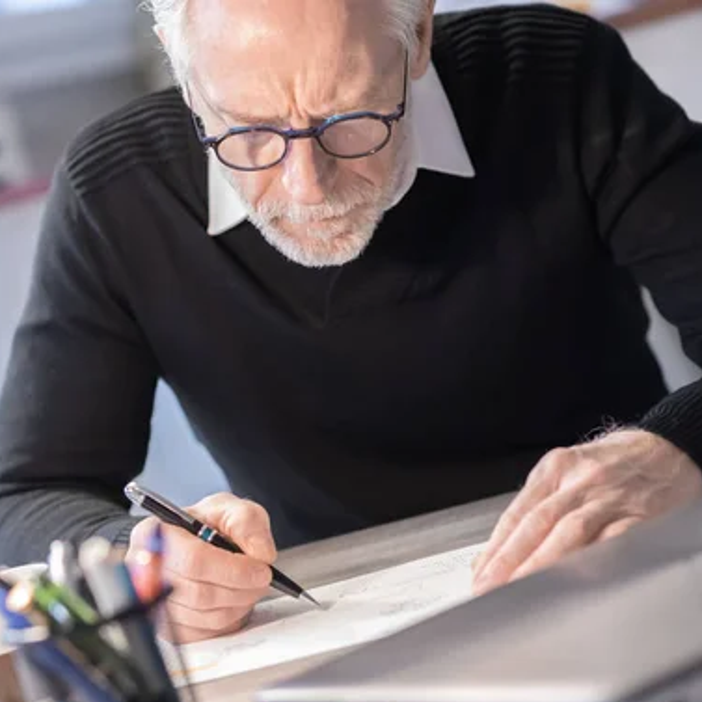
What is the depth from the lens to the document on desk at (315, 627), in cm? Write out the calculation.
Opposite edges: (185, 658), (471, 579)
True size across the view ≈ 19.4 cm
Size in pixels = √((471 - 185)² + (658 - 579)²) = 297 px
Focal length ≈ 1470 px
Depth = focal length · true size / size in pixels = 1470 · 19.4 / 297 = 96.0 cm
